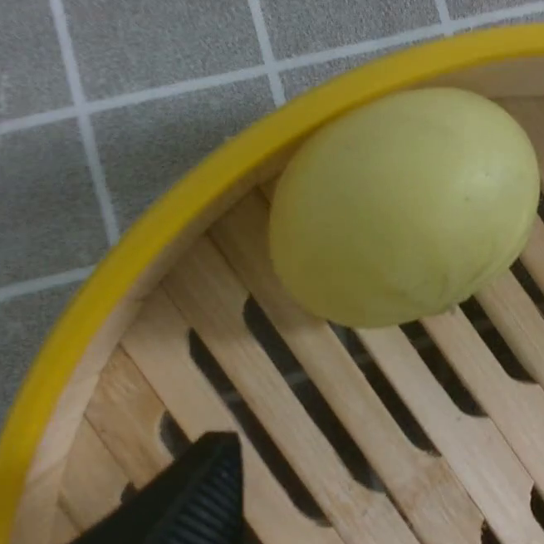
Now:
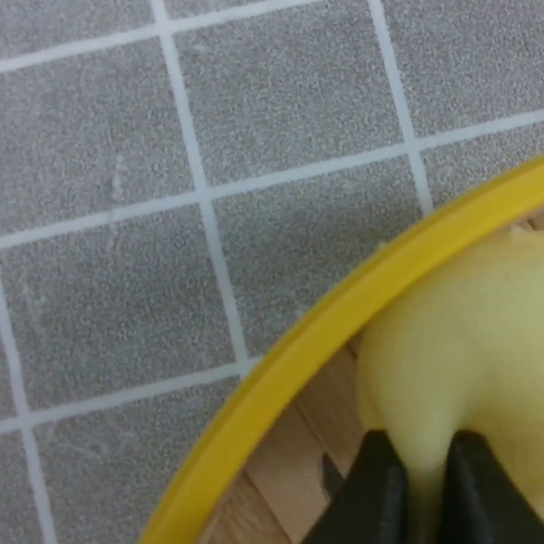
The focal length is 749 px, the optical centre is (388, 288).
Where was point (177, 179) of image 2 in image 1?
[57, 96]
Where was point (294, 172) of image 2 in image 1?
[164, 90]
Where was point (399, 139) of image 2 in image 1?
[260, 61]
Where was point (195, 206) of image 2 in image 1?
[74, 119]
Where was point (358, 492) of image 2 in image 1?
on the gripper
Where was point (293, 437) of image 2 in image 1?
[162, 310]
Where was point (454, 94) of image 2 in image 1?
[307, 23]
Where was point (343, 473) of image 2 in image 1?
[208, 346]
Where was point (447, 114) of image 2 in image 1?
[301, 41]
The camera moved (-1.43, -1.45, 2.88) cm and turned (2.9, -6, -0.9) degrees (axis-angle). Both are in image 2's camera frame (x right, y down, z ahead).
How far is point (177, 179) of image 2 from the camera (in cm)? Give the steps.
Match in image 1: (57, 96)
Lens distortion: small
Corrected for the turn = (57, 96) rotated by (-2.9, 6, 0.9) degrees = (153, 138)
Shift in y = 138 - 179 = -41 px
Pixels from centre = 138 - 288 = -150 px
Depth = (focal length * move down - pixels from centre * move ahead) / shift = (749 * (-1.45) - (-150) * 2.88) / (-41) = (-1086.05 - (-432)) / (-41) = -654.05 / (-41) = 16.0 cm
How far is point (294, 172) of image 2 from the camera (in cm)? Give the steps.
Match in image 1: (164, 90)
Lens distortion: small
Corrected for the turn = (164, 90) rotated by (-2.9, 6, 0.9) degrees = (252, 132)
Shift in x = 252 - 294 = -42 px
Pixels from centre = 252 - 388 = -136 px
Depth = (focal length * move right - pixels from centre * move ahead) / shift = (749 * (-1.43) - (-136) * 2.88) / (-42) = (-1071.07 - (-391.68)) / (-42) = -679.39 / (-42) = 16.2 cm
